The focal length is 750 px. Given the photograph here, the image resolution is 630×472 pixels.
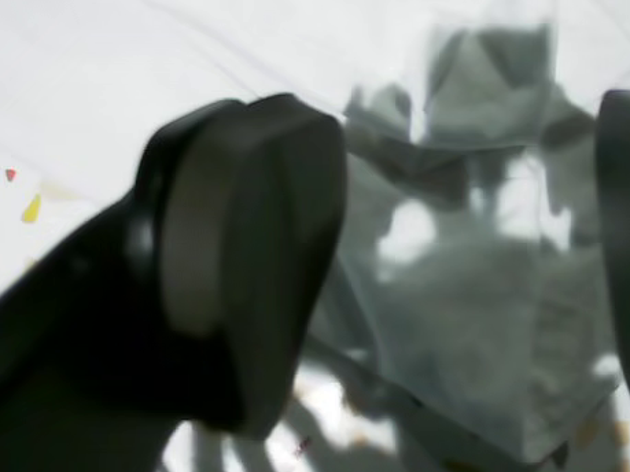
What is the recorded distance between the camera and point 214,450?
25.3cm

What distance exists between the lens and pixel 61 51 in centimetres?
26.0

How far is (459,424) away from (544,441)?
29 mm

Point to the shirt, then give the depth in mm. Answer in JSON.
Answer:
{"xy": [479, 84], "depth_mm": 224}

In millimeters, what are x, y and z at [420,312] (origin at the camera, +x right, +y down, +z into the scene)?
(34, 23, 235)

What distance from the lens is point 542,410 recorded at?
0.810 feet

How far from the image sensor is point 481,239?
21.8cm

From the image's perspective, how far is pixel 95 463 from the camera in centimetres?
8.1

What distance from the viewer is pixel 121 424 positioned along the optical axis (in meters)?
0.084

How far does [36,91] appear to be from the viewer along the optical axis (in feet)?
0.853

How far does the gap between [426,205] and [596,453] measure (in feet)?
0.362

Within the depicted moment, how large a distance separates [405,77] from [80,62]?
4.29 inches

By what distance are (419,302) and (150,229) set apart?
0.161 metres

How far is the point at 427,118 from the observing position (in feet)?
0.728

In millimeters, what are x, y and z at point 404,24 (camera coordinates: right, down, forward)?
(29, -69, 237)
